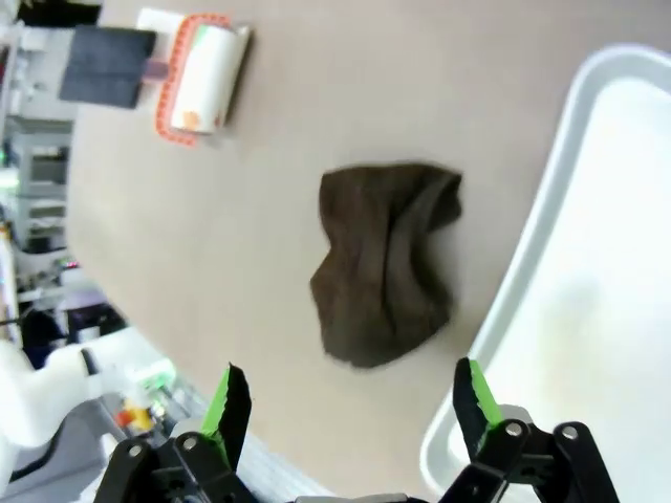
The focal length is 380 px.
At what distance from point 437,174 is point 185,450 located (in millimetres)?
225

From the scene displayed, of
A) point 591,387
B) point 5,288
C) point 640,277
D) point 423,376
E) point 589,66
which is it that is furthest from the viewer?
point 5,288

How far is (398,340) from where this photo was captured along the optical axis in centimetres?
25.0

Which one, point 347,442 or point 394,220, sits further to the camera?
point 347,442

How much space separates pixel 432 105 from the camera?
0.255 meters

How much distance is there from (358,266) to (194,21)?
0.277m

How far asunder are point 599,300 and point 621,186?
2.99 inches

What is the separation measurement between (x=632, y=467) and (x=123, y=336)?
2.696ft

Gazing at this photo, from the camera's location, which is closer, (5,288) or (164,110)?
(164,110)

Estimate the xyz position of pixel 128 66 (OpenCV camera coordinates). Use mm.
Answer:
(-201, -186, 299)

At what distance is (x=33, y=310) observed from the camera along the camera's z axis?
5.535ft

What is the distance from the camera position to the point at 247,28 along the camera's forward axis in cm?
33.6

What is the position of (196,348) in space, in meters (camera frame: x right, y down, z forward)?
(-0.171, 0.110, 0.442)

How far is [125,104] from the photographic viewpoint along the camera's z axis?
0.316 m

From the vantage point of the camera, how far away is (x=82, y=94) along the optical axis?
29.7 cm

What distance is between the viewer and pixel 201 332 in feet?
1.409

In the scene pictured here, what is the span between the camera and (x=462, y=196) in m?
0.254

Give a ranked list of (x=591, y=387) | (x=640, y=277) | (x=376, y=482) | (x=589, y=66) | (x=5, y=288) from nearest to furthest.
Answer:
(x=589, y=66) → (x=640, y=277) → (x=591, y=387) → (x=376, y=482) → (x=5, y=288)

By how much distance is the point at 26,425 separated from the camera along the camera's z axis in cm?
40.9

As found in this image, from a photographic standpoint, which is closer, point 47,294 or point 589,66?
point 589,66

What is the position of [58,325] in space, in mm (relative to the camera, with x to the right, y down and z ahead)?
(-1652, 394, 1830)

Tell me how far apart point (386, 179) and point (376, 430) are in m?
0.215

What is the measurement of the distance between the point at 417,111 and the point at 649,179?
17.2 cm
